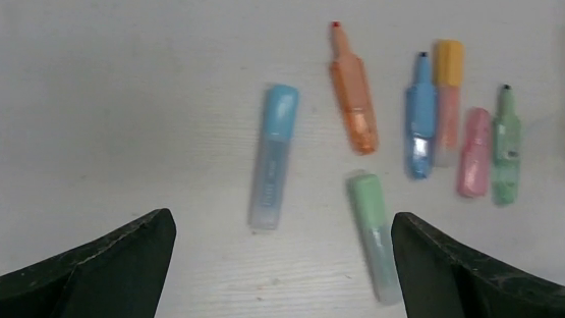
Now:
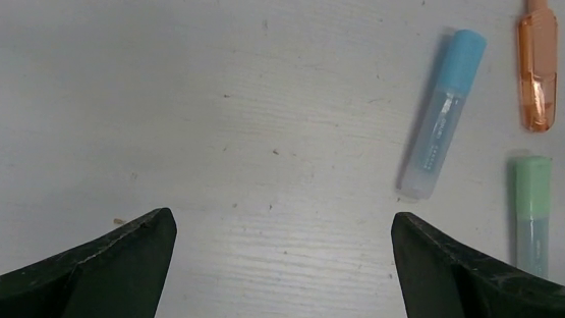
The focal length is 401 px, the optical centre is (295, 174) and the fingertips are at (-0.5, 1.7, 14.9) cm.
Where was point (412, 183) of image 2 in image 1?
[259, 218]
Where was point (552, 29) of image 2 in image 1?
[358, 69]
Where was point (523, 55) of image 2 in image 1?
[341, 93]
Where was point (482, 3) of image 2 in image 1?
[295, 58]
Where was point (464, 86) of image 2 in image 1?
[285, 131]
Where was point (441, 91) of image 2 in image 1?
[268, 138]
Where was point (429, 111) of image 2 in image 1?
[263, 156]
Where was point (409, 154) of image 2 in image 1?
[254, 194]
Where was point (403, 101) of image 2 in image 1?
[241, 151]
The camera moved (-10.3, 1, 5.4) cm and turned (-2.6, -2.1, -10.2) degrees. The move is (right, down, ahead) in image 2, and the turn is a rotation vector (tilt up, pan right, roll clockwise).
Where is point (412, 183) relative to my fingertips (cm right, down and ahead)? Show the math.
In image 1: (259, 218)
Lens distortion: small
With the camera's turn undone = (259, 218) rotated by (2.6, 2.1, 10.2) degrees = (268, 194)
Parallax in x = 268 - 412 = -144 px
Pixels from centre = 268 - 295 = -27 px
Depth = (focal length * move right - pixels from centre * move ahead) / parallax = (401 * (-10.3) - (-27) * 5.4) / (-144) = (-4130.3 - (-145.8)) / (-144) = -3984.5 / (-144) = 27.7 cm
Right of the camera = (x - centre x) * depth / focal length = (412 - 295) * 27.7 / 401 = 8.1 cm
Down from the camera = (y - centre y) * depth / focal length = (183 - 174) * 27.7 / 401 = 0.6 cm
From the fingertips = (right, down, depth) - fingertips = (8.1, 0.6, 27.7) - (-0.5, 1.7, 14.9) = (8.6, -1.1, 12.8) cm
Is that point where the fingertips would close? no
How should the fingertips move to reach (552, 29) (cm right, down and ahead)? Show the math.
In image 1: (358, 69)
Lens distortion: small
With the camera's turn undone = (358, 69) rotated by (2.6, 2.1, 10.2) degrees = (394, 63)
Parallax in x = 394 - 552 = -158 px
Pixels from centre = 394 - 295 = 99 px
Depth = (focal length * move right - pixels from centre * move ahead) / parallax = (401 * (-10.3) - 99 * 5.4) / (-158) = (-4130.3 - 534.6) / (-158) = -4664.9 / (-158) = 29.5 cm
Right of the camera: about 19.1 cm
Down from the camera: about -10.9 cm
From the fingertips = (right, down, depth) - fingertips = (19.1, -10.9, 29.5) - (-0.5, 1.7, 14.9) = (19.6, -12.6, 14.6) cm
Is that point where the fingertips would close? no
